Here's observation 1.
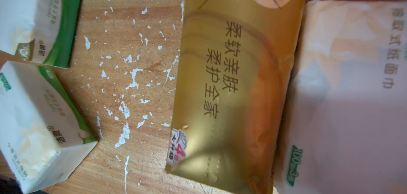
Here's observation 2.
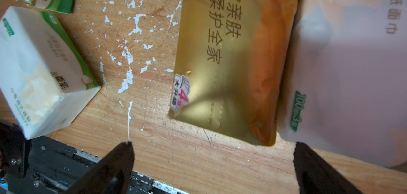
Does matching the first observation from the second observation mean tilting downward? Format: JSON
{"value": "no"}
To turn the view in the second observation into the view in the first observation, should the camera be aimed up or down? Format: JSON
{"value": "up"}
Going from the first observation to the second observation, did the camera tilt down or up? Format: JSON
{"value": "down"}
